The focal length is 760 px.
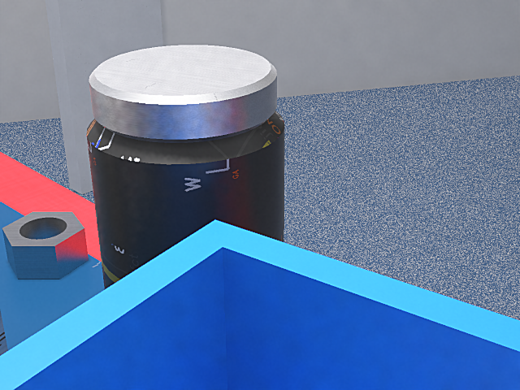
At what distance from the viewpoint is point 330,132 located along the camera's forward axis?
306.7cm

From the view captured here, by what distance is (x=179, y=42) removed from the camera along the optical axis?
3.235 metres

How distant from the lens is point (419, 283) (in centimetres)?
205.0

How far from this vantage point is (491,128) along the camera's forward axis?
3085 mm

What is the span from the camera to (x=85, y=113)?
246.7cm

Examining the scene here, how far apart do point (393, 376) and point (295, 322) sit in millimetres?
29

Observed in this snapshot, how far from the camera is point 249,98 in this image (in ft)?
0.758

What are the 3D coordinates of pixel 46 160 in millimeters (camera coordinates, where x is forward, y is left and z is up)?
(2830, 797, 129)

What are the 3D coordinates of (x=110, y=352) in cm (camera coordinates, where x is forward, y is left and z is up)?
(17.7, 3.5, -3.7)

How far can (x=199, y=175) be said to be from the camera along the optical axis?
230mm

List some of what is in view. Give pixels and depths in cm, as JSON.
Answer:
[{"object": "nut", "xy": [45, 252], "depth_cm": 32.5}]

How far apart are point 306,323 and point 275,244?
0.077 feet

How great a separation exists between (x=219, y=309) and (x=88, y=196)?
7.900 feet

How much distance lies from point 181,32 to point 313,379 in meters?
3.122

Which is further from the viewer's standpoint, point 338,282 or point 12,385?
point 338,282

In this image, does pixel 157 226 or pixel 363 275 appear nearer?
pixel 363 275

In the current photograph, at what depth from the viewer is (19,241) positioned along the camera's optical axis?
0.327m

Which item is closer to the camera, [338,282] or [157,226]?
[338,282]
